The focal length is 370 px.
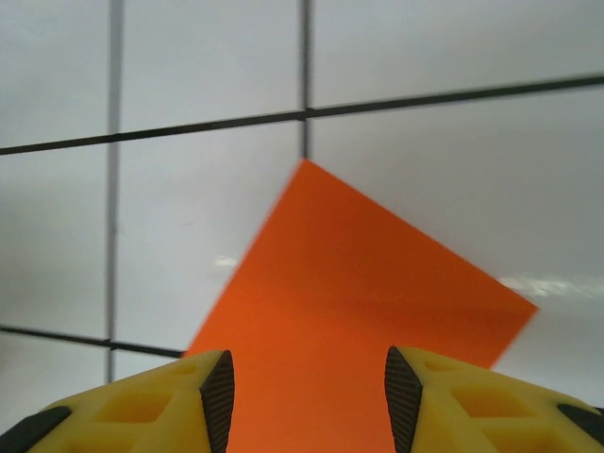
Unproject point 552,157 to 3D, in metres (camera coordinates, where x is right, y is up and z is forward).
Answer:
(0.079, 0.023, 0.116)

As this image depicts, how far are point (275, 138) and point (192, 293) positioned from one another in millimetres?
75

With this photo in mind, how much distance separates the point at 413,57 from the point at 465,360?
10.6cm

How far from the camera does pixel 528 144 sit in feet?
0.388

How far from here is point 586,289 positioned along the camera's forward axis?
11.2 centimetres

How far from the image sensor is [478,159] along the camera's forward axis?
0.123 m

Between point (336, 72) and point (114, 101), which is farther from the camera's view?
point (114, 101)

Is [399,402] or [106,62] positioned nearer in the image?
[399,402]

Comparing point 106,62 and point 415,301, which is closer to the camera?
point 415,301

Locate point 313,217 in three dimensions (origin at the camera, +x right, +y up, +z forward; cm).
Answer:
(0.5, 0.5, 14.3)

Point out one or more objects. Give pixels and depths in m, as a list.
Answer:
- paper (349,293): 0.138 m

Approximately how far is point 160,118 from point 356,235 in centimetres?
10.6

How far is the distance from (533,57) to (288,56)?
8.7cm

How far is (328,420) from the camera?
5.49 inches

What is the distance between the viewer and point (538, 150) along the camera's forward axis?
0.384 ft

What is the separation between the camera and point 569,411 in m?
0.061

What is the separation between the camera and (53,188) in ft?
0.641

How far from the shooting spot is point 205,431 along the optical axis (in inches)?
2.87
